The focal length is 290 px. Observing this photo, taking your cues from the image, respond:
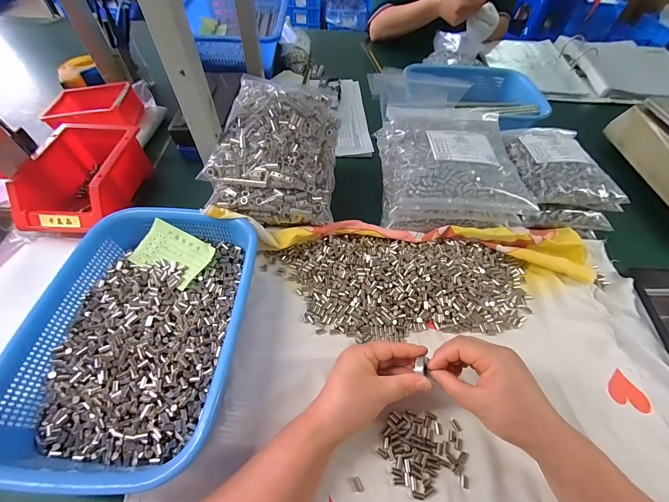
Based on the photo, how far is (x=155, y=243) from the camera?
0.386 m

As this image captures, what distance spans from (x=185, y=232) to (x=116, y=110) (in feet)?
1.093

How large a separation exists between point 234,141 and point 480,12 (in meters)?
0.795

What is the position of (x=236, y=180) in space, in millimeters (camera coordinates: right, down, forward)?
(-123, -89, 372)

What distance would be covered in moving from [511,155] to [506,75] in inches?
14.33

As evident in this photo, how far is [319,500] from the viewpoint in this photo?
0.914 feet

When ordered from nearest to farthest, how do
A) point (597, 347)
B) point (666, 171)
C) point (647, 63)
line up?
point (597, 347) → point (666, 171) → point (647, 63)

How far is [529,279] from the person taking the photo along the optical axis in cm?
43.4

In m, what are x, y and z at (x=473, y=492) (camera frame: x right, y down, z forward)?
(0.135, 0.235, 0.287)

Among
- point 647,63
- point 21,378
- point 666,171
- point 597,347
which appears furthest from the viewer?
point 647,63

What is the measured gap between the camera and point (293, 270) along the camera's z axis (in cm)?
42.7

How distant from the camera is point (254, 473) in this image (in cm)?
23.9

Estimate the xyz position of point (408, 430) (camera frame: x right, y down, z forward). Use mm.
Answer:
(79, 191, 314)

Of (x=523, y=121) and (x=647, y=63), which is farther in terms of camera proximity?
(x=647, y=63)

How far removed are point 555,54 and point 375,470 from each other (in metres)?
1.176

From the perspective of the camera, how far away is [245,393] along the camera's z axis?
0.332m

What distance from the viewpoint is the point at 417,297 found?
392mm

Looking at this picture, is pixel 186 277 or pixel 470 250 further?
pixel 470 250

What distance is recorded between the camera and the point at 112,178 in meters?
0.429

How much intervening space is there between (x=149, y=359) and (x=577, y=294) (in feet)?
1.825

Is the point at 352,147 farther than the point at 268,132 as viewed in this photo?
Yes

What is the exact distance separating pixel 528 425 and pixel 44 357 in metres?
0.463

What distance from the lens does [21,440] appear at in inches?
10.74
